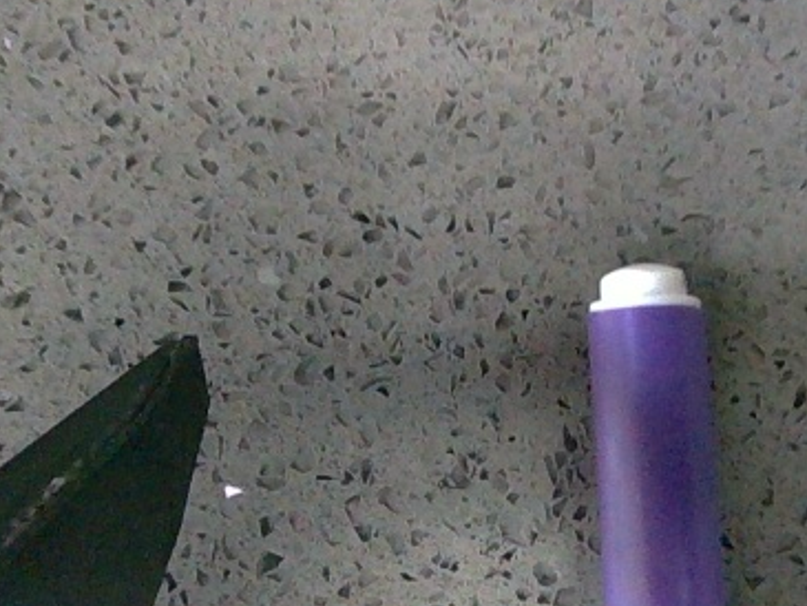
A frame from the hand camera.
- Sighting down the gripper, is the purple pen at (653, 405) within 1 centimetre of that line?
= no
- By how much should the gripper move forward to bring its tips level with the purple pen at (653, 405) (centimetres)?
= 1
